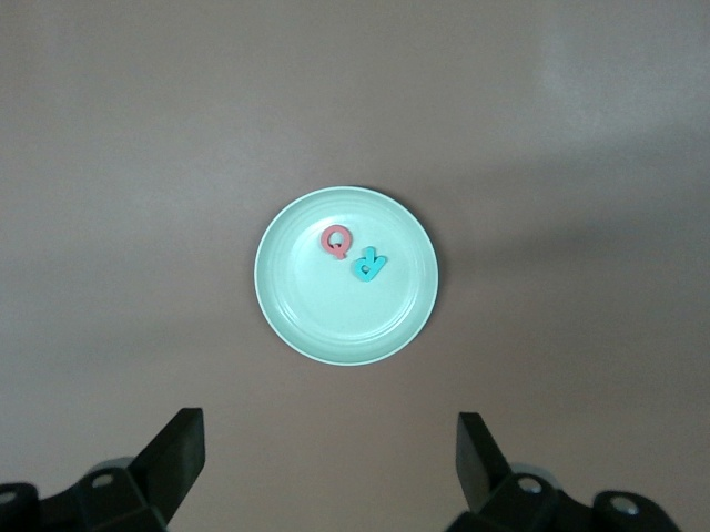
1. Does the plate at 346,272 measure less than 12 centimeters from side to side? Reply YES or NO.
NO
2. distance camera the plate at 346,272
48.6 centimeters
